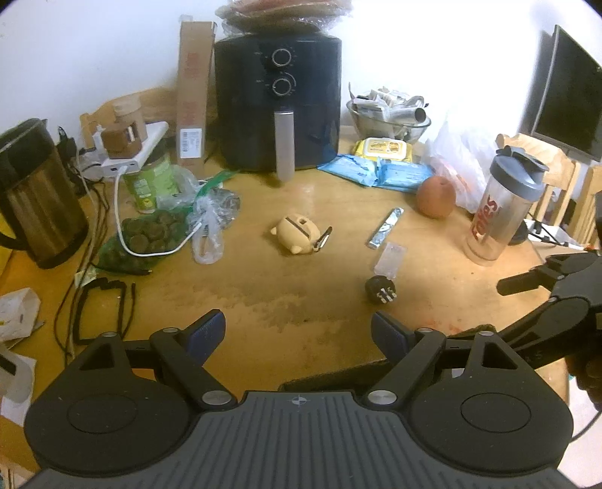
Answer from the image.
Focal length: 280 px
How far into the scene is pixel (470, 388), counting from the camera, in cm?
5.7cm
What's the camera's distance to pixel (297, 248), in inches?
15.1in
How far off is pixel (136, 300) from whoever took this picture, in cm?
34.5cm
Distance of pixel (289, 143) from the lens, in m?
0.451m
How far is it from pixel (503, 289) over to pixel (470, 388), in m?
0.250m
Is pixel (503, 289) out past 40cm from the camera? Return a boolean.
False
